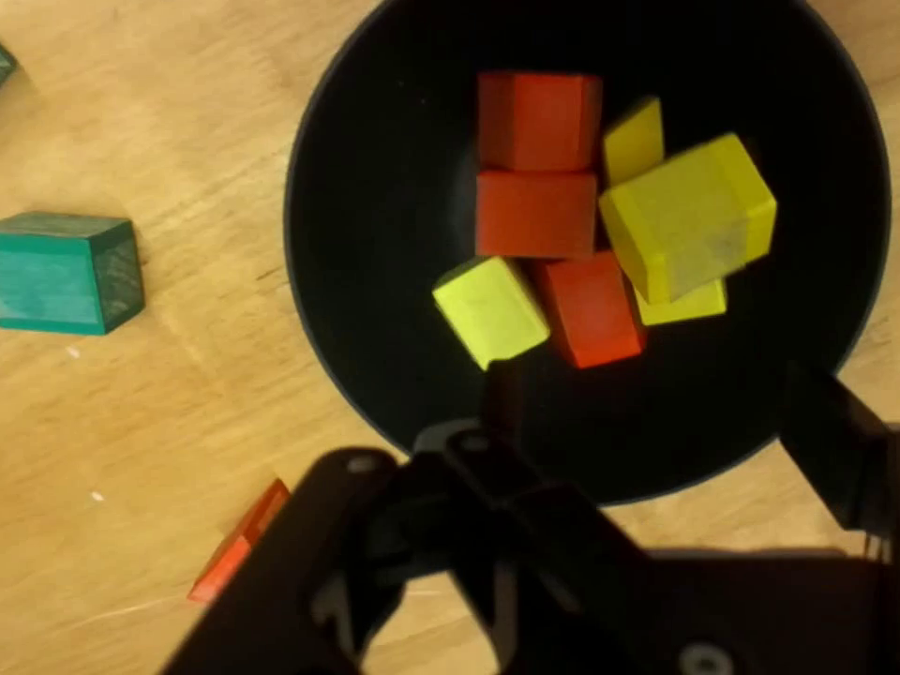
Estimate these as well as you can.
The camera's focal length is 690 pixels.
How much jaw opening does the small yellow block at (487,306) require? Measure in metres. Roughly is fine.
0.03
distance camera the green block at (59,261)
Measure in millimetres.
239
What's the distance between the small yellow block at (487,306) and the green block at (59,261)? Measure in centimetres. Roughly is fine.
15
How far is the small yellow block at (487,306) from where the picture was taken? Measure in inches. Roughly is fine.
9
